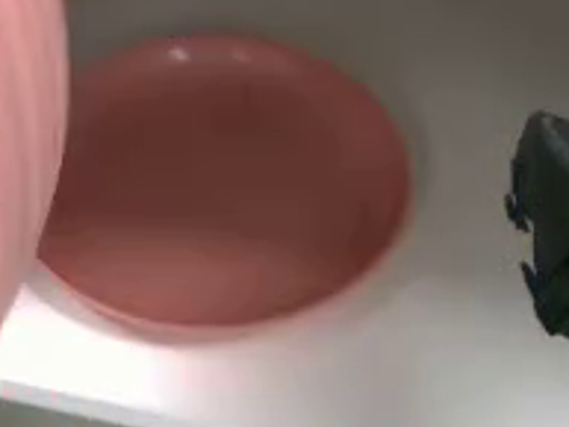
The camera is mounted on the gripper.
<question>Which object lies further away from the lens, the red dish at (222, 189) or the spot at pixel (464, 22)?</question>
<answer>The spot at pixel (464, 22).</answer>
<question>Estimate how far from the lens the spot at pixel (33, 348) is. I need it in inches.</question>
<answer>13.7 in.</answer>
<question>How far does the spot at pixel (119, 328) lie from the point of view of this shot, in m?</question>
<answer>0.354 m.</answer>
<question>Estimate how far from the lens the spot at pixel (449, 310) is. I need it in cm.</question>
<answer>36.7 cm.</answer>
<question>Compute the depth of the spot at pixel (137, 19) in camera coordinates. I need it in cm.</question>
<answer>45.9 cm.</answer>
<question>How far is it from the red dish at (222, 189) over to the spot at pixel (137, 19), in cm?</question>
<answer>12.1 cm.</answer>
